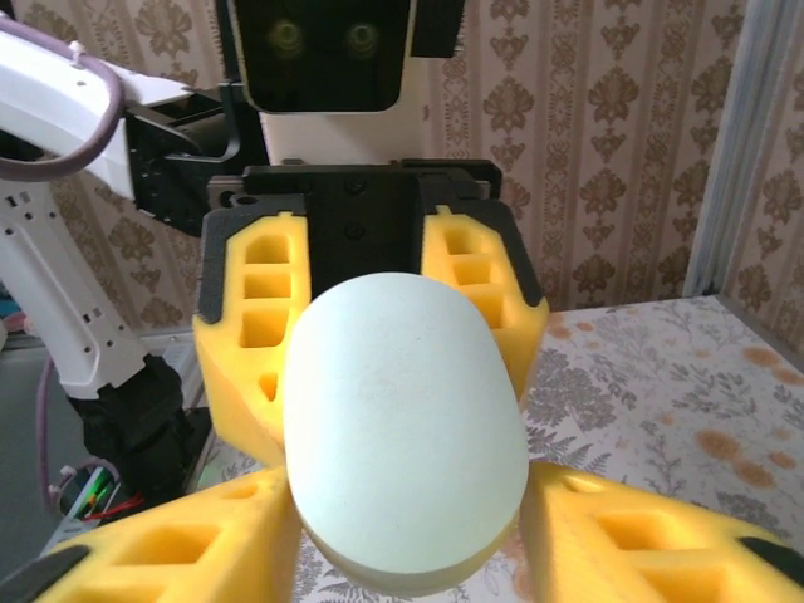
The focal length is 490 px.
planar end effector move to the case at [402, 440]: 0.2 cm to the left; 2.0 cm up
